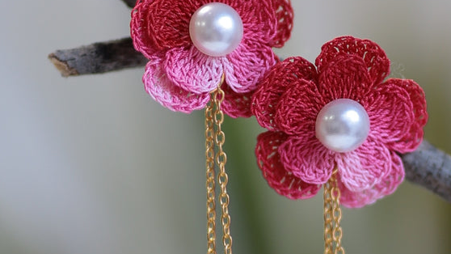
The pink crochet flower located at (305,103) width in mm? 24 mm
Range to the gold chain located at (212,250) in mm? 204 mm
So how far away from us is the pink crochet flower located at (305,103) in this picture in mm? 197 mm
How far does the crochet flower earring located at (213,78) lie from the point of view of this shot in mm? 197 mm
